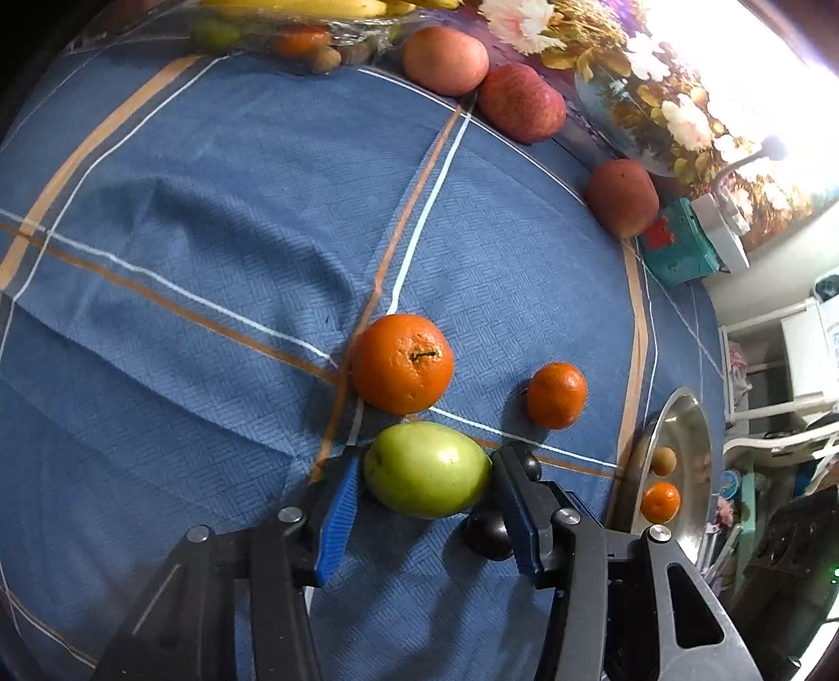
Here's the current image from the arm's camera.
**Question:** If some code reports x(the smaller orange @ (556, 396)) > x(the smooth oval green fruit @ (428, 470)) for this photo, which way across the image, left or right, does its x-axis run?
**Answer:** right

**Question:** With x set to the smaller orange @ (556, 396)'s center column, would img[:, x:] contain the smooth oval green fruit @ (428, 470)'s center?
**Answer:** no

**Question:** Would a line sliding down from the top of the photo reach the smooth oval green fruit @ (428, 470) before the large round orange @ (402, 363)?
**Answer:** no

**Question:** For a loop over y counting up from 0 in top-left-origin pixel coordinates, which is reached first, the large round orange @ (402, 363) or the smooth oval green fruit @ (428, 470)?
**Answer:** the large round orange

